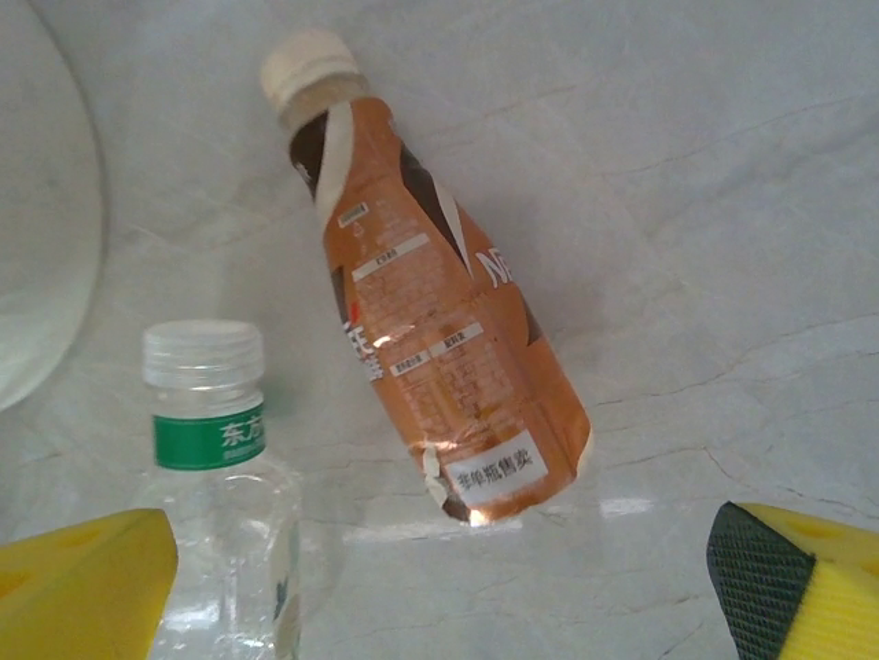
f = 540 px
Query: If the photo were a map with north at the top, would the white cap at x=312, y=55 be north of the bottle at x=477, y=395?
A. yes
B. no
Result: A. yes
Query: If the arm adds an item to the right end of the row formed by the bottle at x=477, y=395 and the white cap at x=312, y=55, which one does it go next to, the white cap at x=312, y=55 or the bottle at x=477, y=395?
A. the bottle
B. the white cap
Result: A. the bottle
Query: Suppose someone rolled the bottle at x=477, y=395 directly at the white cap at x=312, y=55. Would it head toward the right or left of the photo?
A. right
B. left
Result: B. left
